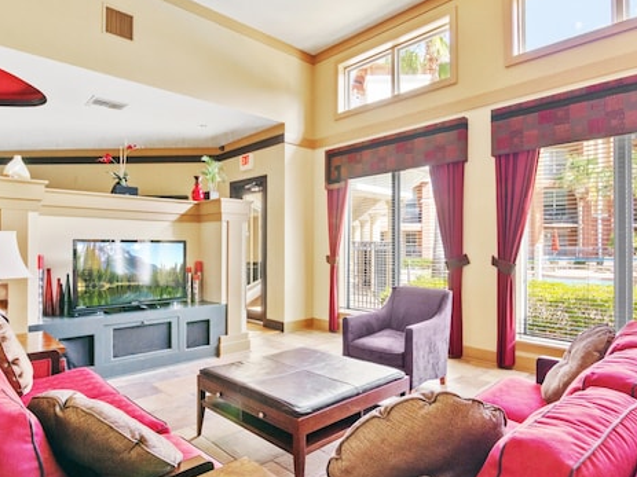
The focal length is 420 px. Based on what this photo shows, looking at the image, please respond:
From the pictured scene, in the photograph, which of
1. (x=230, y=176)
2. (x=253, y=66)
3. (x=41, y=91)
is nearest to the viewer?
(x=41, y=91)

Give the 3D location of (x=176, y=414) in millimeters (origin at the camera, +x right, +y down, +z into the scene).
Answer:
(-1016, 1260, 2922)

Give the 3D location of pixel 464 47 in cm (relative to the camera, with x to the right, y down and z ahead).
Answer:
(155, -204, 458)

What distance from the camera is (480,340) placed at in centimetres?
436

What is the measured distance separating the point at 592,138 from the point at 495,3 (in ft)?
5.71

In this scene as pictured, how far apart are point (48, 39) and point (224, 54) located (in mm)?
1909

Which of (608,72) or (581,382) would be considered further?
(608,72)

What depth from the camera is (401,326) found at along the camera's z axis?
389 cm

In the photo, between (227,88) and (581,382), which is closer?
(581,382)

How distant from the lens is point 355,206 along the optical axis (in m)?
5.83

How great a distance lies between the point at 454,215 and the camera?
14.8 ft

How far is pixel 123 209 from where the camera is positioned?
414cm

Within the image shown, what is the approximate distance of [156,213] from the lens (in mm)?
4374

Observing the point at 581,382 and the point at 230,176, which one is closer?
the point at 581,382

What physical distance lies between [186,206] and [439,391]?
13.4 ft

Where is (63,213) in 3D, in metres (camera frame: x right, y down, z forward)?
(-2.39, -0.23, 3.85)

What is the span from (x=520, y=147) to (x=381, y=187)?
6.00 feet

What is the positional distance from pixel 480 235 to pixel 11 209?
14.1ft

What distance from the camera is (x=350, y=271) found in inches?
231

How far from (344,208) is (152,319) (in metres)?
2.91

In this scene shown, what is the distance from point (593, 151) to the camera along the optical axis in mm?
3819

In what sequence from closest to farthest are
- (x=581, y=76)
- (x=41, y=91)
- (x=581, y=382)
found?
1. (x=581, y=382)
2. (x=581, y=76)
3. (x=41, y=91)

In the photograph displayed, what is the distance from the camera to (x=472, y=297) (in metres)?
4.42
